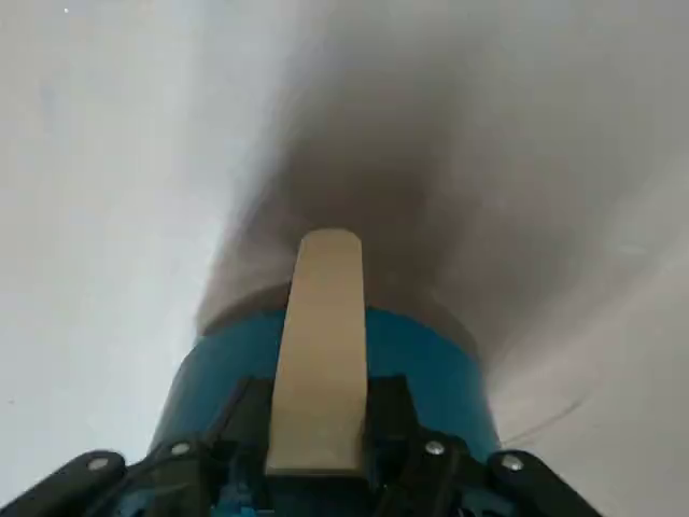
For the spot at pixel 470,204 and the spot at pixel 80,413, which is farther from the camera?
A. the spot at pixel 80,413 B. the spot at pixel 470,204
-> A
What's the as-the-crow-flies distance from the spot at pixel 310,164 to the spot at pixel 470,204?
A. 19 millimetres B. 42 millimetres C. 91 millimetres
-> C
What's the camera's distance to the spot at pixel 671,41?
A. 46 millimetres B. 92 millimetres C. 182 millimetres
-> C
